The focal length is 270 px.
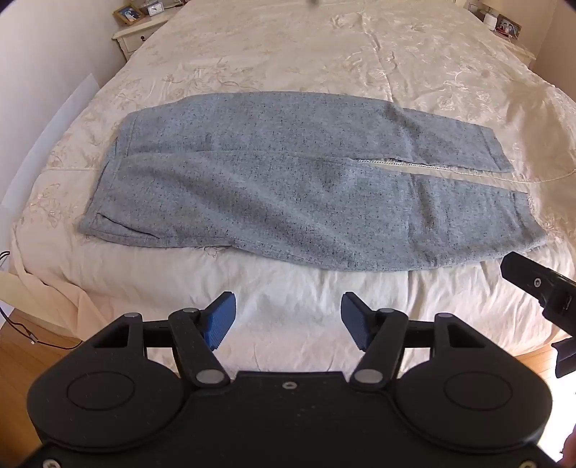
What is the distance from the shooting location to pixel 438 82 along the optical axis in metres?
0.548

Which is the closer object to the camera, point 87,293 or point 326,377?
point 326,377

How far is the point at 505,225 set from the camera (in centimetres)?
36.7

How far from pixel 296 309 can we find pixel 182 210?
0.224 metres

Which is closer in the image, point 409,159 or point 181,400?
point 181,400

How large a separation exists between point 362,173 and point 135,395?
16.74 inches

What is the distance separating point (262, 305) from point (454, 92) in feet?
2.250

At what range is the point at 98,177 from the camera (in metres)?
0.425

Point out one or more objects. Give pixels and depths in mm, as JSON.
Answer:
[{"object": "nightstand", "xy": [138, 34], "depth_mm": 1168}, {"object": "pants", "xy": [288, 183], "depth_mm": 410}, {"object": "bed", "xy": [288, 43], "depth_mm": 632}]

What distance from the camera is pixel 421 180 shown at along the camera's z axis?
0.416m

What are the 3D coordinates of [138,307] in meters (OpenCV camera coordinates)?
(-0.223, 0.107, 0.340)

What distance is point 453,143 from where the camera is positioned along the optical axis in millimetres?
456

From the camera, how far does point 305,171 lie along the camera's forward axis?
420mm

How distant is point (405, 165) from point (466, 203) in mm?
130

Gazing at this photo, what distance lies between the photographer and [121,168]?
1.387 feet

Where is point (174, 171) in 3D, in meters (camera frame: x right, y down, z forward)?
(-0.196, -0.108, 0.416)

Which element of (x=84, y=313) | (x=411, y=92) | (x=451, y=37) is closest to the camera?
(x=84, y=313)

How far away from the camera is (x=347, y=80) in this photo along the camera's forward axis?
0.530 metres
